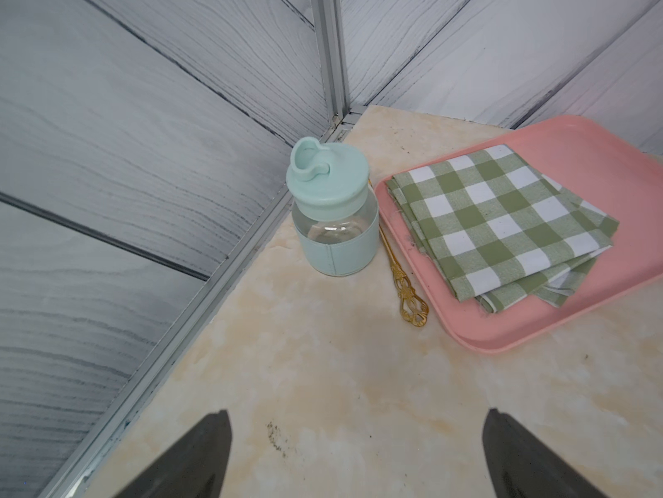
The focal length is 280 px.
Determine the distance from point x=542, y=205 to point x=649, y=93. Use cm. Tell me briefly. The vector from point x=542, y=205 to point x=649, y=93 has a length of 19.4 cm.
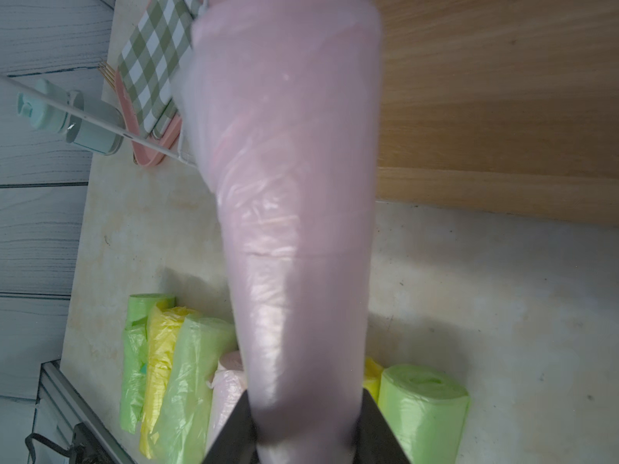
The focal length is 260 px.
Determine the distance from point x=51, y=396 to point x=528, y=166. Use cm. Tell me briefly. The vector from point x=51, y=396 to point x=528, y=166 has a length of 77.7 cm.
